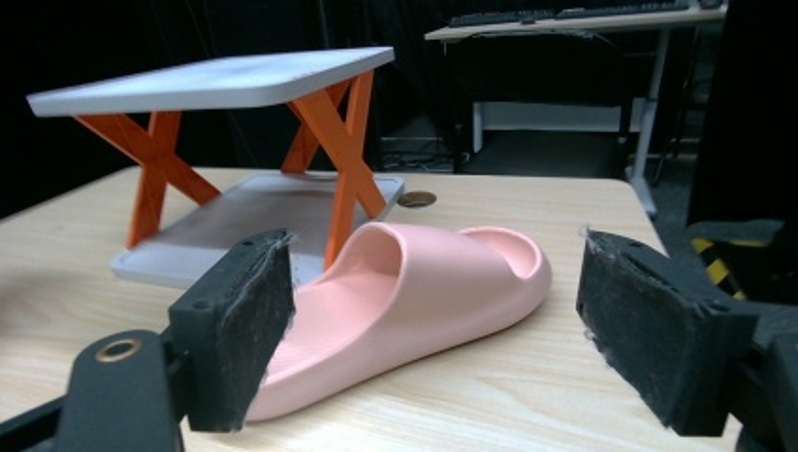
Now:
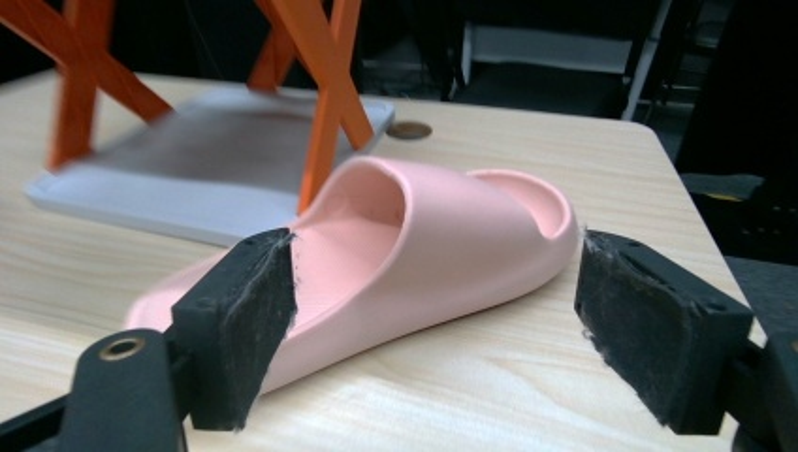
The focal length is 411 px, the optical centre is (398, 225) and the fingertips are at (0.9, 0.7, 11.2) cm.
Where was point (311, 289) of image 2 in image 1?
[334, 325]
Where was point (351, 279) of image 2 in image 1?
[363, 317]
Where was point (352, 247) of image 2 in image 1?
[366, 294]
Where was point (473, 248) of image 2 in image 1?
[458, 288]
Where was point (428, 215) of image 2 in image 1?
[419, 264]
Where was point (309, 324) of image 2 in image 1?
[332, 352]
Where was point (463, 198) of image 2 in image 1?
[449, 250]
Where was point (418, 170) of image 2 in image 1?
[414, 230]
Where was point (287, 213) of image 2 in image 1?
[315, 271]
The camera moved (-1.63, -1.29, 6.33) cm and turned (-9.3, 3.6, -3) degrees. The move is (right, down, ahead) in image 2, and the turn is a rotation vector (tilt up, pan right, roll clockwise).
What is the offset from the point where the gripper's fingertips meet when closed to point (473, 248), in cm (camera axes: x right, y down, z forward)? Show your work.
Same point in image 1: (458, 288)
Lens distortion: small
With the camera's turn undone = (458, 288) rotated by (9.3, -3.6, 3) degrees = (430, 223)
Disparity in x = 430 − 473 = -43 px
Pixels from centre = 430 − 398 = 32 px
Depth = (focal length × move right − pixels from centre × move ahead) / disparity = (411 × (-1.63) − 32 × 6.33) / (-43) = (-669.93 − 202.56) / (-43) = -872.49 / (-43) = 20.3 cm
Right of the camera = (x − centre x) × depth / focal length = (473 − 398) × 20.3 / 411 = 3.7 cm
Down from the camera = (y − centre y) × depth / focal length = (248 − 225) × 20.3 / 411 = 1.1 cm
Offset = (right, down, depth) − fingertips = (3.7, 1.1, 20.3) − (0.9, 0.7, 11.2) = (2.8, 0.4, 9.1) cm
Between the fingers? no
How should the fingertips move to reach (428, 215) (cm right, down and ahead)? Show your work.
Same point in image 1: (419, 264)
Lens distortion: small
With the camera's turn undone = (419, 264) rotated by (9.3, -3.6, 3) degrees = (393, 197)
Disparity in x = 393 − 428 = -35 px
Pixels from centre = 393 − 398 = -5 px
Depth = (focal length × move right − pixels from centre × move ahead) / disparity = (411 × (-1.63) − (-5) × 6.33) / (-35) = (-669.93 − (-31.65)) / (-35) = -638.28 / (-35) = 18.2 cm
Right of the camera = (x − centre x) × depth / focal length = (428 − 398) × 18.2 / 411 = 1.3 cm
Down from the camera = (y − centre y) × depth / focal length = (215 − 225) × 18.2 / 411 = -0.4 cm
Offset = (right, down, depth) − fingertips = (1.3, -0.4, 18.2) − (0.9, 0.7, 11.2) = (0.4, -1.1, 7.0) cm
Between the fingers? no
